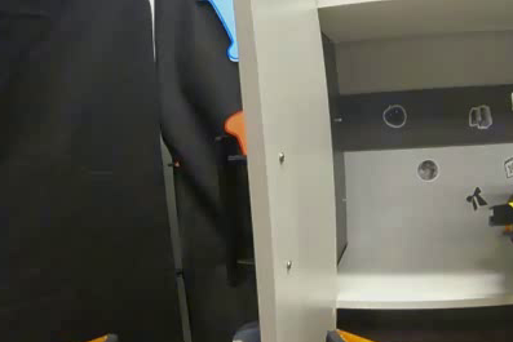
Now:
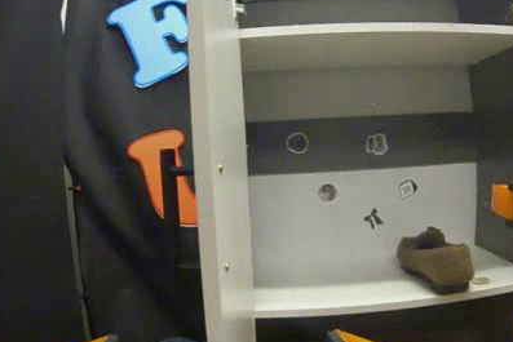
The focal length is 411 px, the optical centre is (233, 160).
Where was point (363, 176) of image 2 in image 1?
[466, 152]
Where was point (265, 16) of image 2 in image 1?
out of view
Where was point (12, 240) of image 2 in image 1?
[109, 219]
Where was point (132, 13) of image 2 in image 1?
out of view
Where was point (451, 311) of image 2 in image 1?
out of view
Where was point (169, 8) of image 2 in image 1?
out of view
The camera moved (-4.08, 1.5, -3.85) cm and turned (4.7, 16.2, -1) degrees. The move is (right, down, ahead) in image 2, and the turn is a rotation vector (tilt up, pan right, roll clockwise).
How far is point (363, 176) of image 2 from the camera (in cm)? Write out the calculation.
In image 1: (466, 152)
Lens distortion: too large to triangulate
Estimated depth ≈ 82.0 cm
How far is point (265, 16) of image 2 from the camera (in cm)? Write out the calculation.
In image 1: out of view, so can't triangulate
Estimated depth ≈ 81.7 cm
